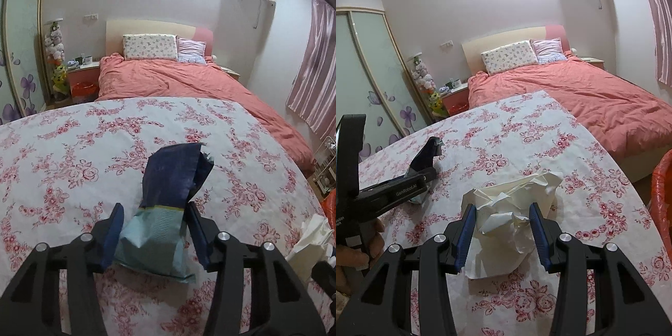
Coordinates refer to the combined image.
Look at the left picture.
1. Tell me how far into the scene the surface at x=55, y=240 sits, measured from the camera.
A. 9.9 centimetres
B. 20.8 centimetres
A
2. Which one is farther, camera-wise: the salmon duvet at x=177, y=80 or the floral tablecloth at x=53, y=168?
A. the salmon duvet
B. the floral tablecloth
A
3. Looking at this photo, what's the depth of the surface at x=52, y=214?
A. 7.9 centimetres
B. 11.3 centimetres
B
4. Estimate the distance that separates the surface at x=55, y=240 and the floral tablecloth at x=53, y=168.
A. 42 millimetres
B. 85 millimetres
B
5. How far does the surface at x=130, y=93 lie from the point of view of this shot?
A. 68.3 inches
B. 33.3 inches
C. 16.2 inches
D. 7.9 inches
B
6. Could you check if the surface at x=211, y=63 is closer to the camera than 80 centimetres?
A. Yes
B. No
B
